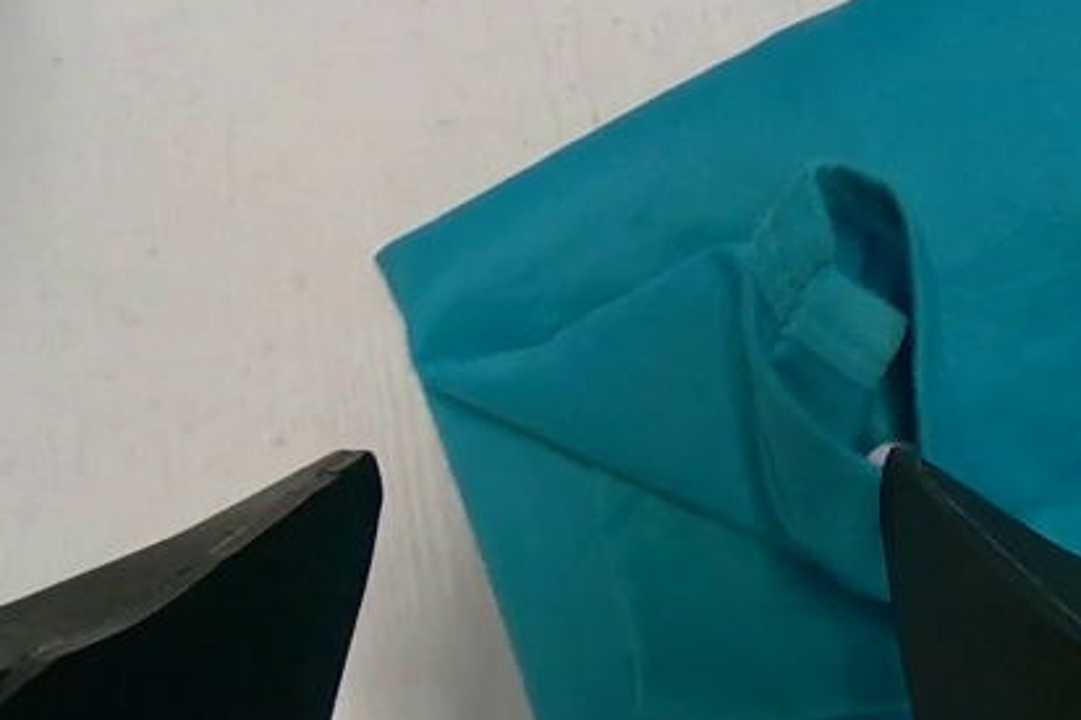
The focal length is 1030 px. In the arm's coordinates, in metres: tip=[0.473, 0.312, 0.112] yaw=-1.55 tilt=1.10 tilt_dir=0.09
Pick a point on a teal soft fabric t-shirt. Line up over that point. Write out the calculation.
Teal soft fabric t-shirt: pixel (993, 218)
Spot straight below the gripper: (689, 517)
Offset right in the picture ≈ 0.065 m
Offset up in the picture ≈ 0.060 m
Picture right, in the arm's axes = (cos(yaw), sin(yaw)) = (cos(-1.55), sin(-1.55)) = (0.021, -1.000)
Picture up, in the arm's axes = (-sin(yaw), cos(yaw)) = (1.000, 0.021)
Move = offset right × picture right + offset up × picture up = 0.065 × (0.021, -1.000) + 0.060 × (1.000, 0.021) = (0.061, -0.064) m
New position = tip + move = (0.473, 0.312) + (0.061, -0.064) = (0.534, 0.248) m
Length of the move = √(0.061² + (-0.064)²) = 0.088 m
Already lined up (within 0.02 m)? 0.088 ≥ 0.02, so no
